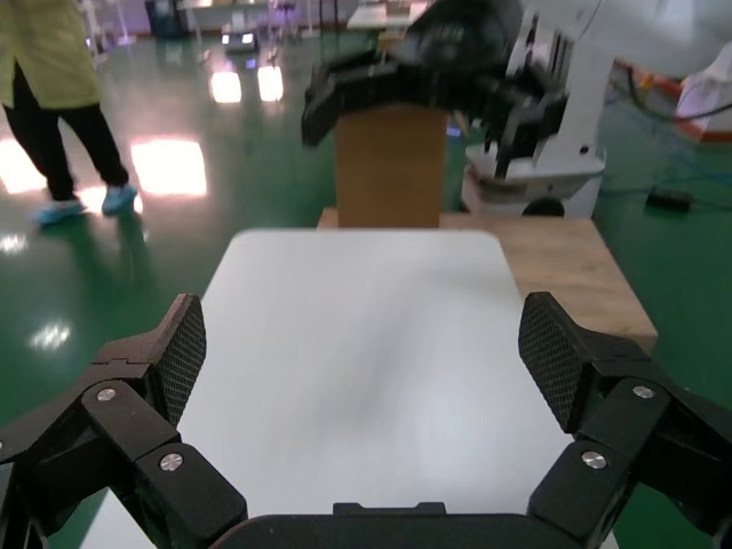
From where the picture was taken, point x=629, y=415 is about 9.9 cm away.
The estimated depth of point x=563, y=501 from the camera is 7.7 cm.
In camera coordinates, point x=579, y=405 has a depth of 12.7 cm.
